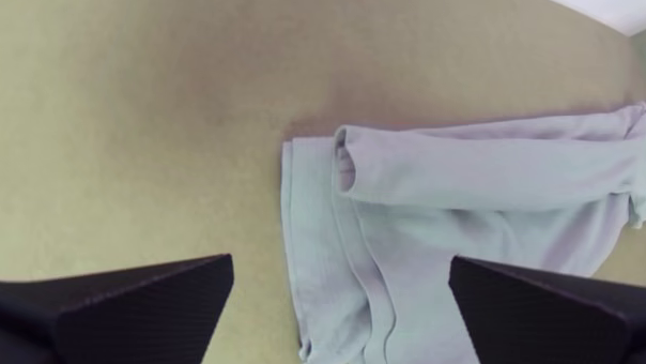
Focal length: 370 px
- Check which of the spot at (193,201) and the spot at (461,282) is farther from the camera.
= spot at (193,201)
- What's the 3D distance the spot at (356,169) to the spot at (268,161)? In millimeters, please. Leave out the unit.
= 46
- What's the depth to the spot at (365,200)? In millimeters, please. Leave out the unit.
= 198
